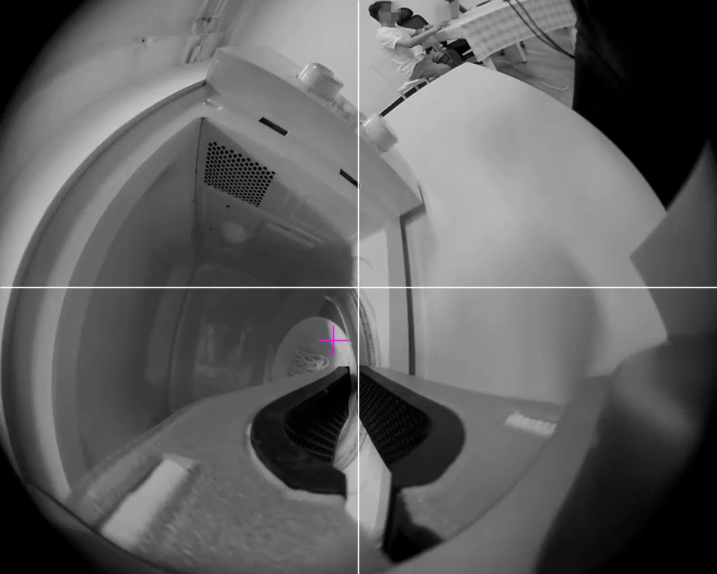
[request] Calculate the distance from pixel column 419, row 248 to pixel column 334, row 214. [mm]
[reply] 105
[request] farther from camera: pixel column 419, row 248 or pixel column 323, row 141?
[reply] pixel column 419, row 248
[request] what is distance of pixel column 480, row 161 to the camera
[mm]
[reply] 157
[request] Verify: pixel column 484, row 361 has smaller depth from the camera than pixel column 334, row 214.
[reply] yes
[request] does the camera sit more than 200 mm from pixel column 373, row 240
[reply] no
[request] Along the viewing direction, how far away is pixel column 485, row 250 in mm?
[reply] 133
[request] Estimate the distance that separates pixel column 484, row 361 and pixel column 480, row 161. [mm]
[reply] 228
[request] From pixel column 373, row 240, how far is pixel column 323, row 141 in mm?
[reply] 105
